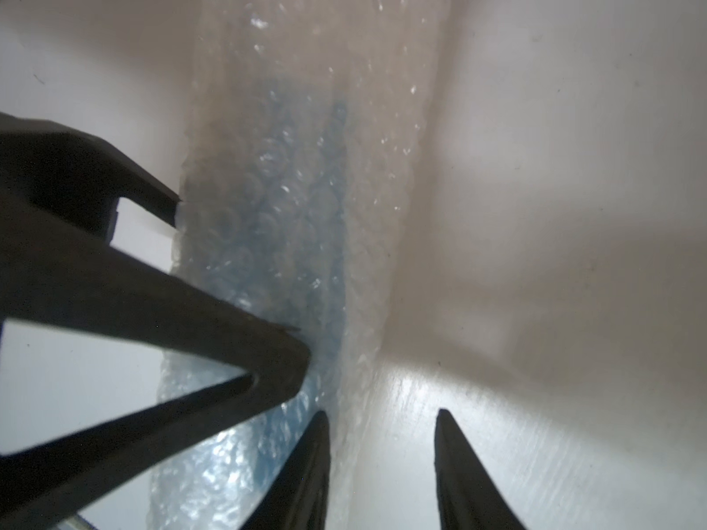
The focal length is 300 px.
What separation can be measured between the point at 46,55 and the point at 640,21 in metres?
0.29

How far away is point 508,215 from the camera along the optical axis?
0.11m

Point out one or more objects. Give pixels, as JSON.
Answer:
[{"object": "blue vase", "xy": [295, 239]}]

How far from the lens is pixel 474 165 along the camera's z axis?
115mm

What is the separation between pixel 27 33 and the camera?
0.19 meters

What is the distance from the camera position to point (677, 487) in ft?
0.34

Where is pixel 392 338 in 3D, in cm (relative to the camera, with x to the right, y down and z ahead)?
(1.8, 3.1, 13.5)

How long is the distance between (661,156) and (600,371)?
0.252ft

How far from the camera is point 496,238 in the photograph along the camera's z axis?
0.380 ft

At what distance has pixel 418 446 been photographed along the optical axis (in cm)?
13.5

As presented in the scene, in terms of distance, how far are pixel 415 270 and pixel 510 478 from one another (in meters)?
0.09

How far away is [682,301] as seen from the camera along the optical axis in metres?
0.10

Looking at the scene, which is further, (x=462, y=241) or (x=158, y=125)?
(x=158, y=125)

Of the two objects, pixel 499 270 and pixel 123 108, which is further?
pixel 123 108

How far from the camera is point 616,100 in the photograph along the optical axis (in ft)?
0.33

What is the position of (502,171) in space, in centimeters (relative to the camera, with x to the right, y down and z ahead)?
(5.9, -3.4, 11.2)

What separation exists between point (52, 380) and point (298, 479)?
22.5 cm
